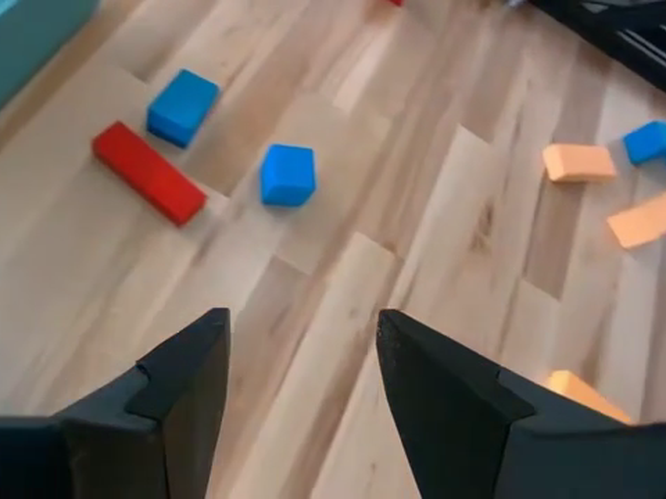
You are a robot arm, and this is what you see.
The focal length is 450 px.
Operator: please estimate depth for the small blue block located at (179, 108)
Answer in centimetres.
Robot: 29.3
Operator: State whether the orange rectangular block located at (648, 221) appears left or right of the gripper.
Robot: right
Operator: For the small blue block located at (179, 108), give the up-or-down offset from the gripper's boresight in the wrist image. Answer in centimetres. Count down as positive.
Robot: -4.4
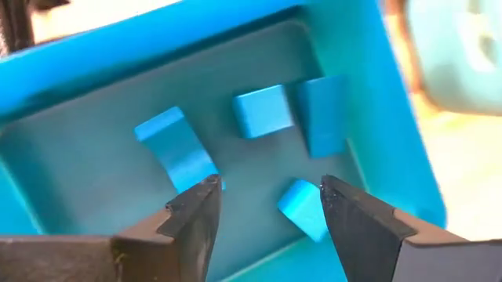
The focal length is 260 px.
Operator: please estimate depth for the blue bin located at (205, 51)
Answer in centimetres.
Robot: 18.6
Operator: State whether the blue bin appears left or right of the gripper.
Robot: left
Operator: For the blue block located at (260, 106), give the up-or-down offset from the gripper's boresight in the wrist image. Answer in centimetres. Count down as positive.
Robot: -2.1
